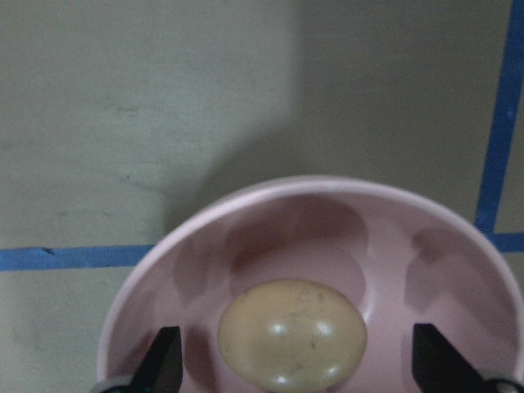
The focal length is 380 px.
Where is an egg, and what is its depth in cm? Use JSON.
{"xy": [293, 336], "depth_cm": 12.5}
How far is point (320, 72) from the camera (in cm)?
14.5
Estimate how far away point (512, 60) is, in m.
0.146
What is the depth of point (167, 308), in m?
0.149
